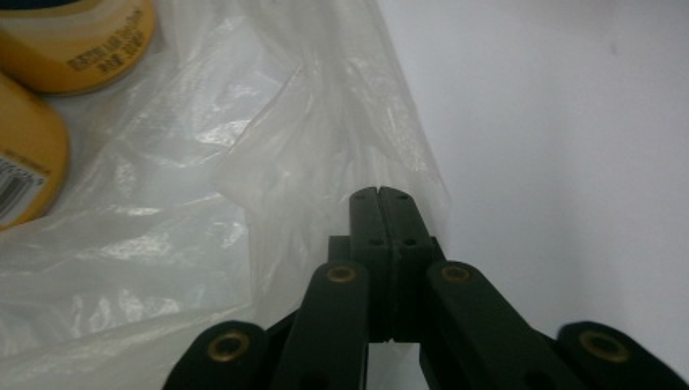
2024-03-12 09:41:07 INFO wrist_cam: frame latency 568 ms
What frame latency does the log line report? The log line reports a frame latency of 568 ms.
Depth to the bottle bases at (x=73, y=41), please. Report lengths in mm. 116 millimetres
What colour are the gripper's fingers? The gripper's fingers are black.
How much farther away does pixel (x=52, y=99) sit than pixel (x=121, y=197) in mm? 26 millimetres
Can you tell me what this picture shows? A closed black gripper points over a crinkled translucent plastic sheet or bag on a white surface, with parts of two yellow containers at the upper left.
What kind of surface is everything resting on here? It looks like a plain, smooth white surface, partly covered by thin see-through plastic.
